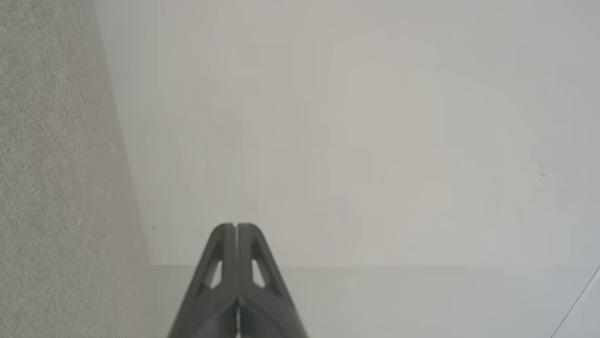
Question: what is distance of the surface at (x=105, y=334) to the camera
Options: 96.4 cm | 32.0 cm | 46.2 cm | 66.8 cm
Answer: 32.0 cm

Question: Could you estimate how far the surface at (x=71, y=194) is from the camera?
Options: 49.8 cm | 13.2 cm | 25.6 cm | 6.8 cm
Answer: 25.6 cm

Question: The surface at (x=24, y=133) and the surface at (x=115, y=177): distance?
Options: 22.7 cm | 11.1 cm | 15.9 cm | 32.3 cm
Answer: 15.9 cm

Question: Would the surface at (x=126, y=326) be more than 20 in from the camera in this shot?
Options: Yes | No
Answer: No

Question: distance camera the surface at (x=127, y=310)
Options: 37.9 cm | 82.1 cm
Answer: 37.9 cm

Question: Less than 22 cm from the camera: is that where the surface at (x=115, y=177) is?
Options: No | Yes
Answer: No

